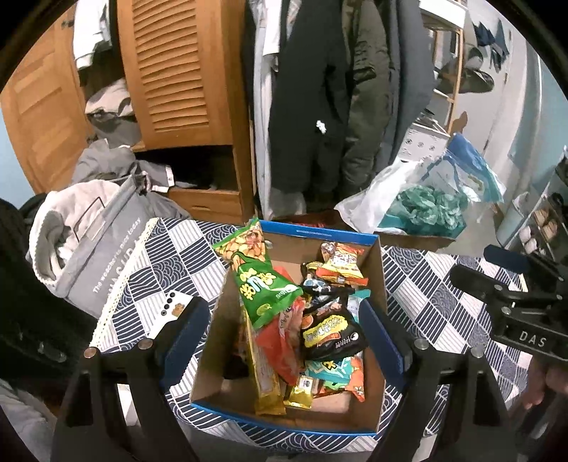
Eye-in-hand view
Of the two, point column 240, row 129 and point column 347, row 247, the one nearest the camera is point column 347, row 247.
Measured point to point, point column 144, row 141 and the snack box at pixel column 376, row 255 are 84.9cm apart.
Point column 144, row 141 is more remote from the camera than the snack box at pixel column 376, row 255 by 31.8cm.
